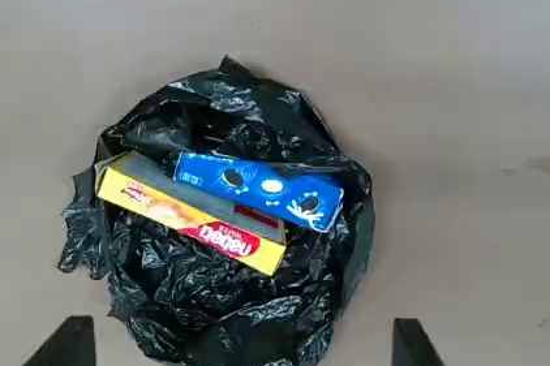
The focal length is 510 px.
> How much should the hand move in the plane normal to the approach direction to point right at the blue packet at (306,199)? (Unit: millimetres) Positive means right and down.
(37, 37)
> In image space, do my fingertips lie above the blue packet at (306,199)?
no
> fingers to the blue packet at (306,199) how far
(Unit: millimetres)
383
